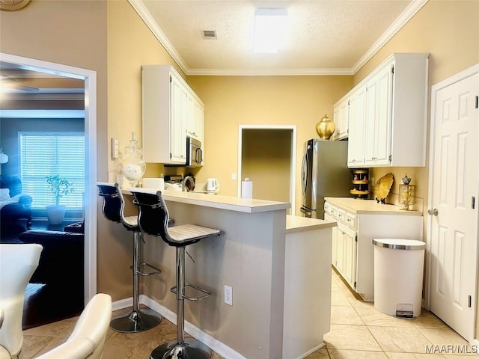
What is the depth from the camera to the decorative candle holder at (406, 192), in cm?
295.7
